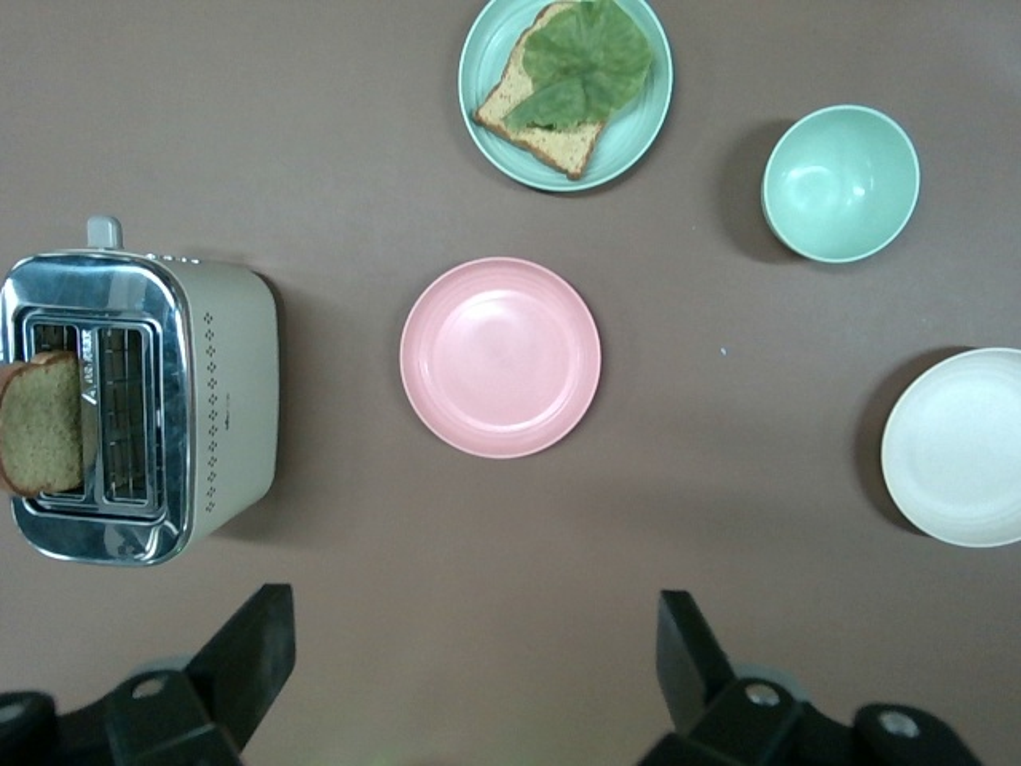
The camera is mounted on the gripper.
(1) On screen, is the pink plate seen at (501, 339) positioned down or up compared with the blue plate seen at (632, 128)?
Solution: down
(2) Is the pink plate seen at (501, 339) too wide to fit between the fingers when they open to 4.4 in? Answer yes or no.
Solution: yes
